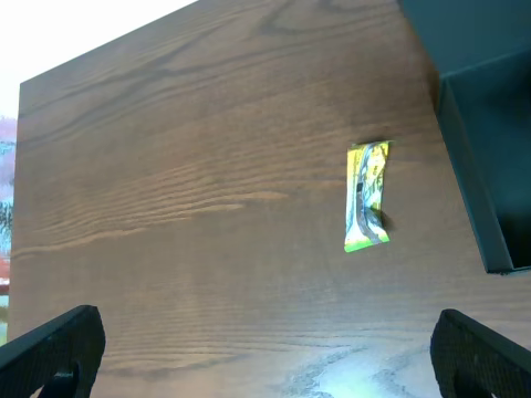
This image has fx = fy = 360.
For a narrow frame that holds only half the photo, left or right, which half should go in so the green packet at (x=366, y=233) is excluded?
left
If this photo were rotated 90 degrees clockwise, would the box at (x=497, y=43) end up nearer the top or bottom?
bottom
